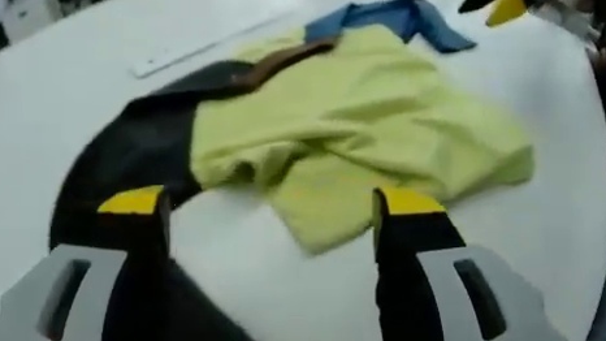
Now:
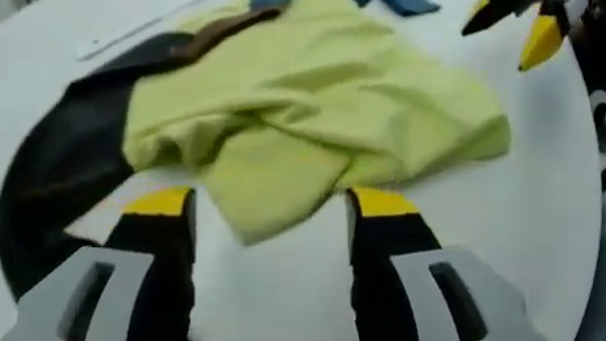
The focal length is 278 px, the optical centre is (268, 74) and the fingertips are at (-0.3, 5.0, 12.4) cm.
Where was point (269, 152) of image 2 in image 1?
[332, 176]
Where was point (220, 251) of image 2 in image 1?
[286, 262]
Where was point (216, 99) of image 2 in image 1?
[282, 127]
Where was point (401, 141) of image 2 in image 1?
[445, 168]
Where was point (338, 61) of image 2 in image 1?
[390, 96]
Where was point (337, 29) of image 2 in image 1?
[385, 64]
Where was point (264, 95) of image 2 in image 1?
[327, 126]
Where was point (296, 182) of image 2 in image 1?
[355, 202]
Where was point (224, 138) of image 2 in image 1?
[291, 162]
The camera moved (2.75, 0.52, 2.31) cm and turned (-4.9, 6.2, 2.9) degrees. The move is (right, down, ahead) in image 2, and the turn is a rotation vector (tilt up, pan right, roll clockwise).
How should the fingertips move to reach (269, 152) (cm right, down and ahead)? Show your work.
Same point in image 1: (332, 176)
Lens distortion: too large to triangulate
Estimated depth: about 17.5 cm
Right of the camera: about 0.1 cm
Down from the camera: about 5.1 cm
From the fingertips = (right, down, depth) - fingertips = (0.1, 5.1, 17.5) - (-0.3, 5.0, 12.4) = (0.4, 0.1, 5.1) cm
If I closed now, would that point be between the fingertips? no
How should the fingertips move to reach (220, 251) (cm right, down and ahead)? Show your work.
Same point in image 1: (286, 262)
Lens distortion: too large to triangulate
Estimated depth: about 13.0 cm
Right of the camera: about -2.7 cm
Down from the camera: about 9.9 cm
From the fingertips = (right, down, depth) - fingertips = (-2.7, 9.9, 13.0) - (-0.3, 5.0, 12.4) = (-2.4, 4.9, 0.6) cm
If I closed now, would that point be between the fingertips? no
